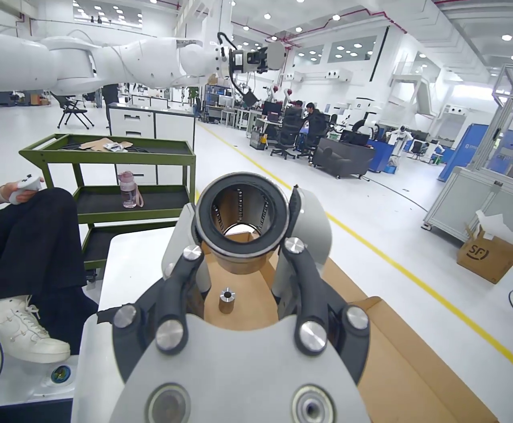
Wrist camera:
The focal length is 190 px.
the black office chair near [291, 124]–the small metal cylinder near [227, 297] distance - 4.242 meters
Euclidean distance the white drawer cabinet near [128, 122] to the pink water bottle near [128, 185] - 0.909 meters
